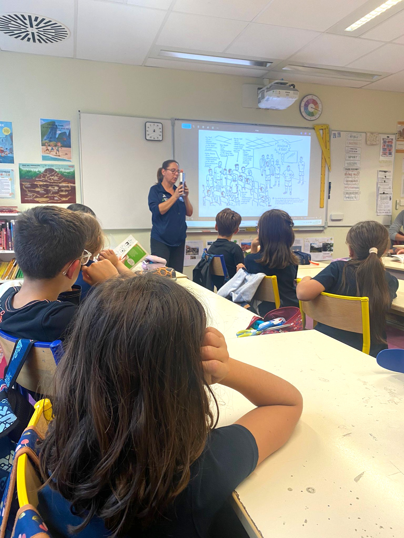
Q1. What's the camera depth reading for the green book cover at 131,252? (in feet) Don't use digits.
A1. ten feet

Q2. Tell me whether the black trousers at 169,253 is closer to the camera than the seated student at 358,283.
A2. no

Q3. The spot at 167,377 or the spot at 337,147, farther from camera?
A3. the spot at 337,147

